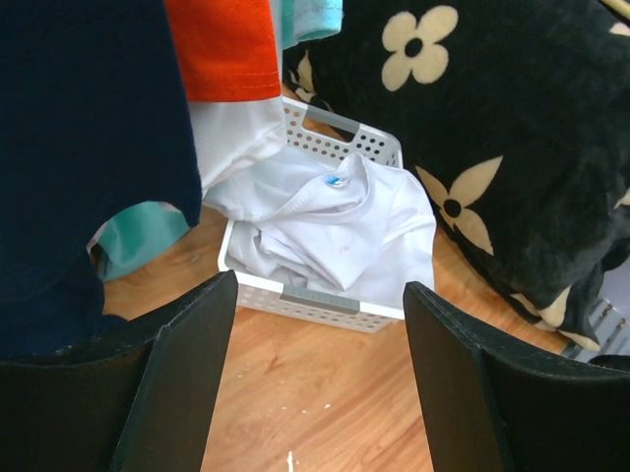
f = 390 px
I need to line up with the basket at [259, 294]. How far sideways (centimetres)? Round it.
Left: 6 centimetres
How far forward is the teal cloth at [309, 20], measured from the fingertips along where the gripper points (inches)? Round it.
4 inches
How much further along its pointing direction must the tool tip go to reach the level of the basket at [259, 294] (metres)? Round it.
0.12 metres
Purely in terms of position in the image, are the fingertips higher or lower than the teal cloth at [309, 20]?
Lower
